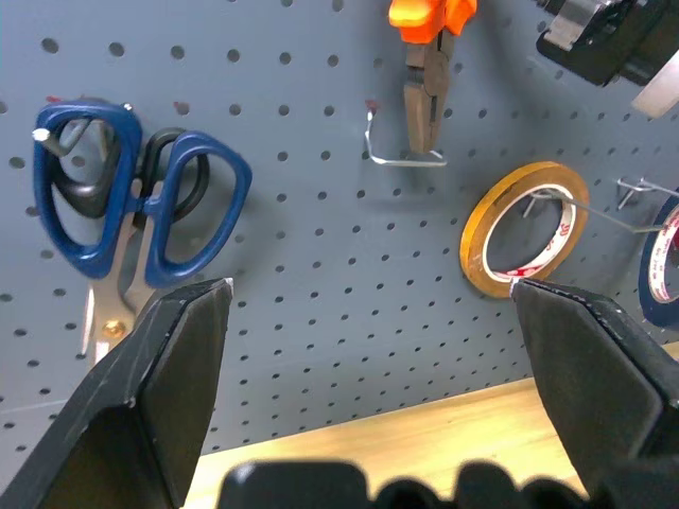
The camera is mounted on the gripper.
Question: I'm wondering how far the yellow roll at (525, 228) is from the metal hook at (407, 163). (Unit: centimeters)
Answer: 13.1 centimeters

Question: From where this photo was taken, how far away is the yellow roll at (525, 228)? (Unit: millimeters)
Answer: 322 millimeters

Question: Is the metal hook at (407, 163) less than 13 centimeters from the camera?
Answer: No

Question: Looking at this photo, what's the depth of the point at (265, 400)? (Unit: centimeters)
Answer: 33.1 centimeters

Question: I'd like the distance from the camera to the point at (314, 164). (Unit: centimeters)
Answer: 23.6 centimeters

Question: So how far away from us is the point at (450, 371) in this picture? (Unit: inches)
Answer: 15.5 inches

